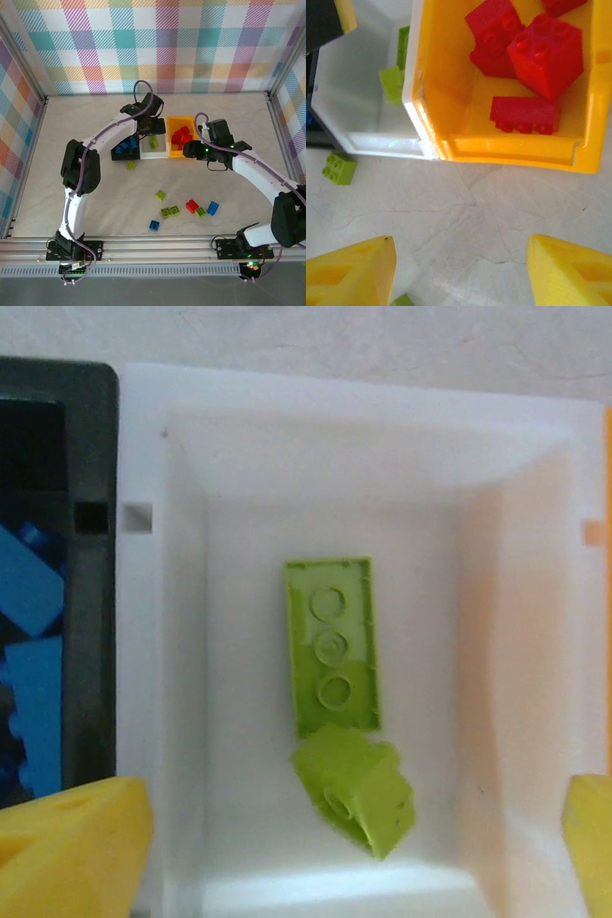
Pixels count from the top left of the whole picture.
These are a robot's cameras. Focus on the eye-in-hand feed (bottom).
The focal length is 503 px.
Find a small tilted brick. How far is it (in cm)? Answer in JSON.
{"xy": [357, 806], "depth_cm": 14.7}
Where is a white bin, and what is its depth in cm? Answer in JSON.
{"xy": [514, 623], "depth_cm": 15.8}
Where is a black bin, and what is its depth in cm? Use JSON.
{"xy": [86, 381], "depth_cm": 10.8}
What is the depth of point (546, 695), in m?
0.140
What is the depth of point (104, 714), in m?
0.108
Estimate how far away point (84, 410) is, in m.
0.108
